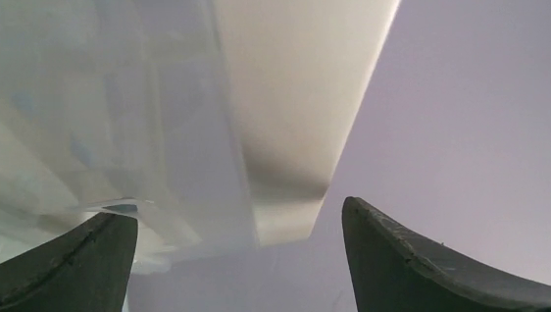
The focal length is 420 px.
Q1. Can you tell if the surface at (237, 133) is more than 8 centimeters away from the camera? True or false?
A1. True.

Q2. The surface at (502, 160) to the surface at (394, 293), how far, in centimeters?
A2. 66.1

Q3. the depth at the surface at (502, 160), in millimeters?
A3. 678

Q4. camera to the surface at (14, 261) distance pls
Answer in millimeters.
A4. 88

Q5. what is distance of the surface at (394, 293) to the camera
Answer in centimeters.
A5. 10.2

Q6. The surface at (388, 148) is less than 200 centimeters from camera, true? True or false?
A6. True.

